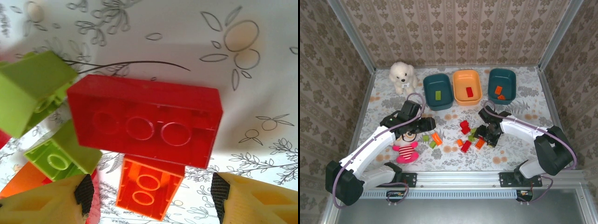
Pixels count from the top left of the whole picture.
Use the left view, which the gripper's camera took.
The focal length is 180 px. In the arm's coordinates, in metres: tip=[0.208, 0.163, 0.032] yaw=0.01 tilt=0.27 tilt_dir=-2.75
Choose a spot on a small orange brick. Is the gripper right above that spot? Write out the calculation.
Small orange brick: at (149, 188)
Where the gripper would land: (153, 176)
Offset right in the image ≈ -0.003 m
Offset up in the image ≈ -0.011 m
Image right, in the arm's axes = (cos(yaw), sin(yaw)) = (cos(0.01), sin(0.01)) = (1.000, 0.010)
Image up, in the arm's axes = (-sin(yaw), cos(yaw)) = (-0.010, 1.000)
Move = offset right · image right + offset up · image up = -0.003 · (1.000, 0.010) + (-0.011) · (-0.010, 1.000) = (-0.003, -0.011) m
Goal = tip + move = (0.208, 0.163) + (-0.003, -0.011) = (0.205, 0.152) m
Distance to move = √((-0.003)² + (-0.011)²) = 0.011 m
Lined up (within 0.02 m)? 0.011 < 0.02, so yes
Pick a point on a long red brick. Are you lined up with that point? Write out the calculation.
Long red brick: at (144, 121)
Where the gripper would land: (153, 176)
Offset right in the image ≈ -0.004 m
Offset up in the image ≈ 0.034 m
Image right, in the arm's axes = (cos(yaw), sin(yaw)) = (cos(0.01), sin(0.01)) = (1.000, 0.010)
Image up, in the arm's axes = (-sin(yaw), cos(yaw)) = (-0.010, 1.000)
Move = offset right · image right + offset up · image up = -0.004 · (1.000, 0.010) + 0.034 · (-0.010, 1.000) = (-0.004, 0.034) m
Goal = tip + move = (0.208, 0.163) + (-0.004, 0.034) = (0.204, 0.197) m
Distance to move = √((-0.004)² + 0.034²) = 0.034 m
Lined up (within 0.02 m)? 0.034 ≥ 0.02, so no
